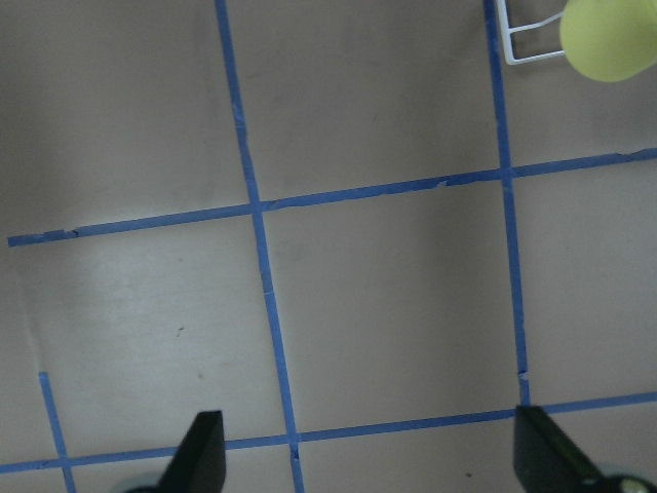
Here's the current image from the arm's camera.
Give me the depth of the surface at (545, 296). Answer in centimeters.
46.1 cm.
What's the distance between the surface at (8, 146) and the surface at (52, 37) in centimeters?
11.2 cm.
From where this photo was taken, how far away is the surface at (52, 37) in centimeters?
43.6 cm.
